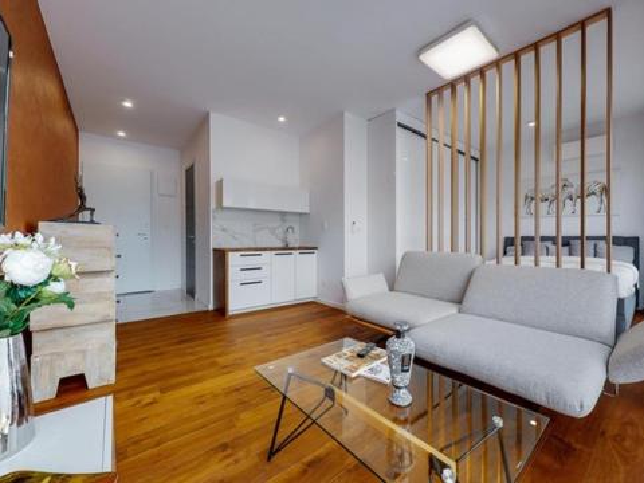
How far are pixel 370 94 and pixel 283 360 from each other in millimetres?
2906

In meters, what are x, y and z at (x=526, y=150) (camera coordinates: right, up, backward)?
(3.49, 1.53, -4.44)

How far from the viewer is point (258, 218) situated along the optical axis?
178 inches

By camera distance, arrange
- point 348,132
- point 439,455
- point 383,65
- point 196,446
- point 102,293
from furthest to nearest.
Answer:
point 348,132 > point 383,65 > point 102,293 > point 196,446 > point 439,455

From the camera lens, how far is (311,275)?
4319 millimetres

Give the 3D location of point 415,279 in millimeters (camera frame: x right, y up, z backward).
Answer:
(898, -361, -2617)

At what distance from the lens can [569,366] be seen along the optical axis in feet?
3.79

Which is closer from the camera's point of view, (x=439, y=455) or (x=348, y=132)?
(x=439, y=455)

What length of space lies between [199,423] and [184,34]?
2735 millimetres

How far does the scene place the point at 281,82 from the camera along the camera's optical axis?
3101 millimetres

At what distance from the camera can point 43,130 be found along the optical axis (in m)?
2.57

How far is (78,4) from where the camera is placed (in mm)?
2259

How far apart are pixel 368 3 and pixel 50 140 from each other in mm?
2790

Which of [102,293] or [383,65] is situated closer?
[102,293]

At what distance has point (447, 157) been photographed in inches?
164

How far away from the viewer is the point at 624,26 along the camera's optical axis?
6.24 feet

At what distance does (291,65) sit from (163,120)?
2.33m

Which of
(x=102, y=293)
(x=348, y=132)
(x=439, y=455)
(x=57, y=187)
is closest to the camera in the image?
(x=439, y=455)

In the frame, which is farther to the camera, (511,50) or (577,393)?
(511,50)

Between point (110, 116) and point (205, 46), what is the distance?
2358mm

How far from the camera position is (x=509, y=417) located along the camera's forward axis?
101 cm

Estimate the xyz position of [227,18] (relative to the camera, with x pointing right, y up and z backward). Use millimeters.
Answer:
(-652, 1621, -2242)

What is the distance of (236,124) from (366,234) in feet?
7.56
